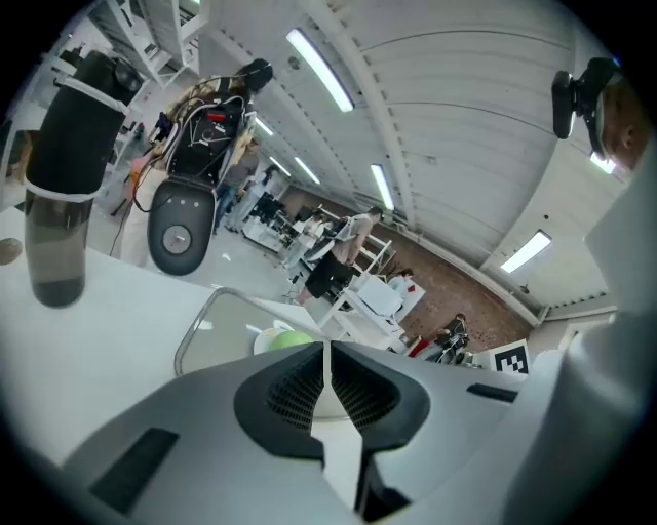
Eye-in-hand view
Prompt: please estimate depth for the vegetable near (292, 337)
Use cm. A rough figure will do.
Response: 26

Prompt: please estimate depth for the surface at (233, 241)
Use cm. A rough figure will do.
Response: 267

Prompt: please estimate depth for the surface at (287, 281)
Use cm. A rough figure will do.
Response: 292

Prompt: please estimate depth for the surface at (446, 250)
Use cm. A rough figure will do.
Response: 305

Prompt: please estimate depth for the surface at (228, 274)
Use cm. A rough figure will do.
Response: 178

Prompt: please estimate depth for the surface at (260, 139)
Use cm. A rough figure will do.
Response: 434

